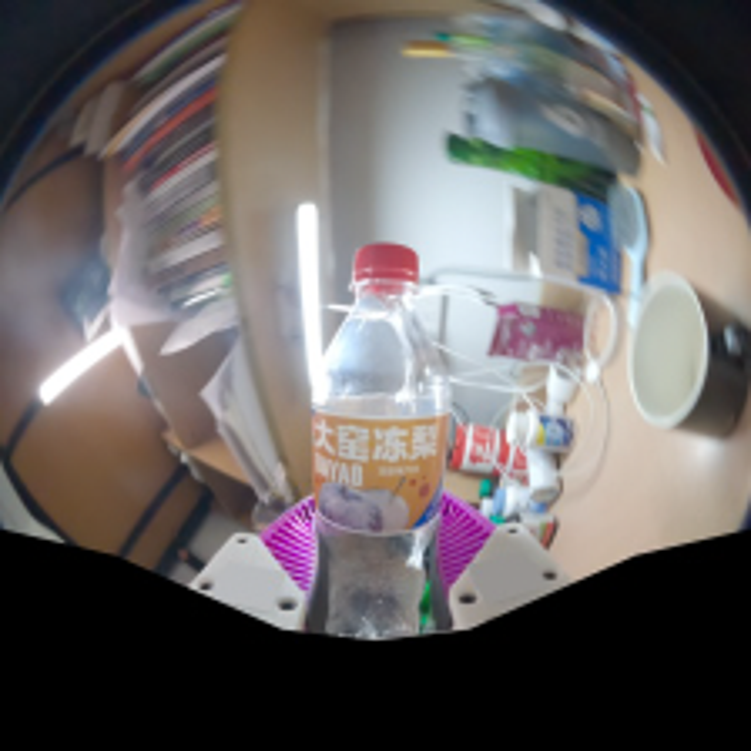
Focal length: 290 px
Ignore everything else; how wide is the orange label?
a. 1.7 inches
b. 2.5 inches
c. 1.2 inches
a
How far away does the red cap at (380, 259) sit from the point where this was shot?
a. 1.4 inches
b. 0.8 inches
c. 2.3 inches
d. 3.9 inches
d
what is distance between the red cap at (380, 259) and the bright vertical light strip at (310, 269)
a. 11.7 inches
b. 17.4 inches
a
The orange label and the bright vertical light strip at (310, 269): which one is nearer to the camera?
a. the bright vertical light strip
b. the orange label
b
